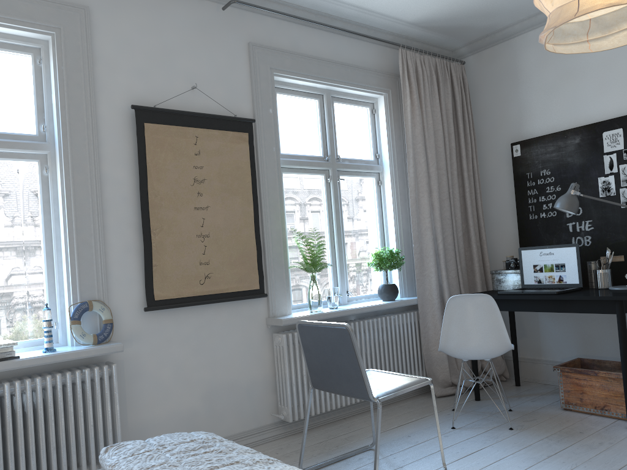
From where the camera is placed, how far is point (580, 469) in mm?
2594

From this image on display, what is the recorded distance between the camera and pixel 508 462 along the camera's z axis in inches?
108

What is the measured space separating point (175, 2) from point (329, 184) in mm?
1565

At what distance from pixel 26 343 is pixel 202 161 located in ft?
4.44

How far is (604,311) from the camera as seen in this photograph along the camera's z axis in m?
3.18

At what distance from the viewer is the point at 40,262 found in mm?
2795

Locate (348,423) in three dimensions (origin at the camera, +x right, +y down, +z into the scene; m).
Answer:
(0.23, 1.18, 3.60)

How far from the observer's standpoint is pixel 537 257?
3856 millimetres

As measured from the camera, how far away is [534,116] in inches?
167

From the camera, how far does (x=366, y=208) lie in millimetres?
4237

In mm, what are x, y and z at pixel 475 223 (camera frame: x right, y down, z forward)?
(1329, -175, 4455)

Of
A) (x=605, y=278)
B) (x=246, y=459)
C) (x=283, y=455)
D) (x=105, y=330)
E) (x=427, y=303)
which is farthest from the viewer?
(x=427, y=303)

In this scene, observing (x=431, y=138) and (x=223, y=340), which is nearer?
(x=223, y=340)

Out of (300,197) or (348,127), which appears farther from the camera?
(348,127)

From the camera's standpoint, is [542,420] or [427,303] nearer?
[542,420]

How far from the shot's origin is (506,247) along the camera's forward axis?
4480 mm

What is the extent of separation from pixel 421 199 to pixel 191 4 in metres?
2.08

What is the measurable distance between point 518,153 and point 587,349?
1.57m

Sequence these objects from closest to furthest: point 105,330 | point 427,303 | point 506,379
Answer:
point 105,330 → point 427,303 → point 506,379

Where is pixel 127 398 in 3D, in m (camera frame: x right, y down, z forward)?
(-0.99, 0.82, 2.89)

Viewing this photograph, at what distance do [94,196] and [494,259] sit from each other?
3203 millimetres

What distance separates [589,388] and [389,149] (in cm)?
218

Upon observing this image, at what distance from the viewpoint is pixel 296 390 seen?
3.39 m
